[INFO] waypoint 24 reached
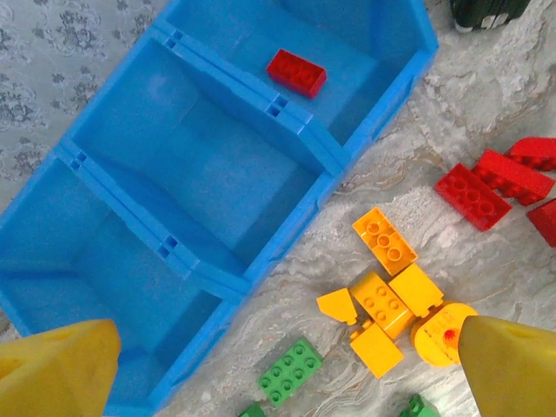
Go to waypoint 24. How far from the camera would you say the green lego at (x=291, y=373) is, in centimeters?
33.6
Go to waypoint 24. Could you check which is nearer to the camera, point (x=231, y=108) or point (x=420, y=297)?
point (x=420, y=297)
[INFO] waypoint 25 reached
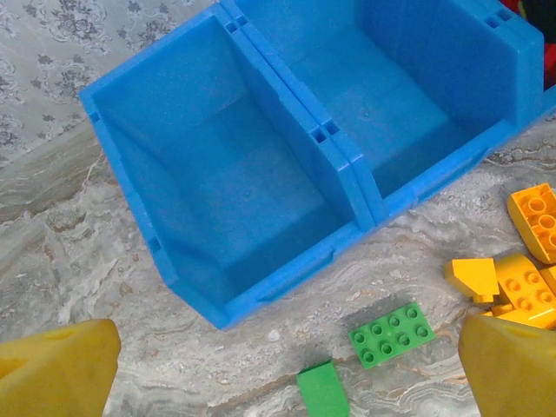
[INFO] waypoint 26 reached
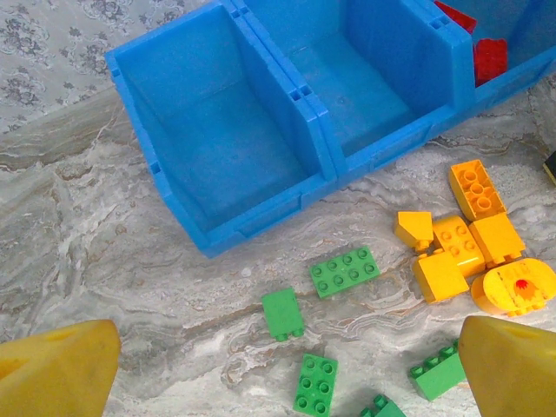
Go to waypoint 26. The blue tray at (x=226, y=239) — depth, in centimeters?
33.0
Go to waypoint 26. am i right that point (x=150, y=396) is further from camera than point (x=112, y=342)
yes
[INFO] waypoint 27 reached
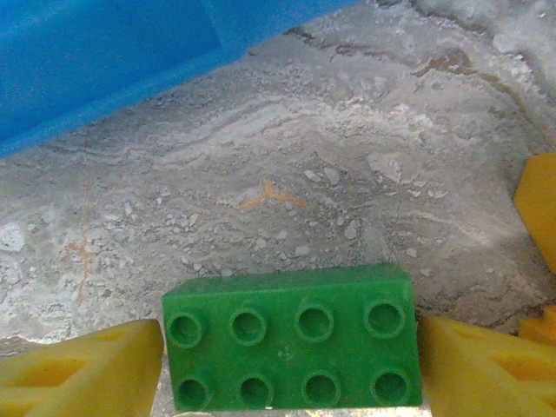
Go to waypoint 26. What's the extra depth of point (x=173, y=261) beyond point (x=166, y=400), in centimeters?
5.6
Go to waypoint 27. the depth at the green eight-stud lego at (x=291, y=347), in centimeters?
8.3
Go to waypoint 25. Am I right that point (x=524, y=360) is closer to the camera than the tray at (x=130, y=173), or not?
yes
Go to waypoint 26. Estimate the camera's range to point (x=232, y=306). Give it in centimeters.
35.6
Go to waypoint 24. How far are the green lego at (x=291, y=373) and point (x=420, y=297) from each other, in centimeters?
14.6
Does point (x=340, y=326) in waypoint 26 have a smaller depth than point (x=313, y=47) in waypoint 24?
yes
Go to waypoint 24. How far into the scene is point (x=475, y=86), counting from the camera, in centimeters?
36.6
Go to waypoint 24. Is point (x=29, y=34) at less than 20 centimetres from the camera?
no
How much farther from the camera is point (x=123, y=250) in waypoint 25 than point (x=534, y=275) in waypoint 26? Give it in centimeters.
7.6
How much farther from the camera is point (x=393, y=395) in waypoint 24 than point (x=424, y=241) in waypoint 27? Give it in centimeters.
23.0
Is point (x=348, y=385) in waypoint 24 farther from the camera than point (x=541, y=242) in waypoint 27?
yes
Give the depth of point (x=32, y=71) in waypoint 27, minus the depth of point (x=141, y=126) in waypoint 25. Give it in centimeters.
-28.5
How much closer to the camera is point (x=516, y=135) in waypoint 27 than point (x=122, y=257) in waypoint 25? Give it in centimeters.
27.8
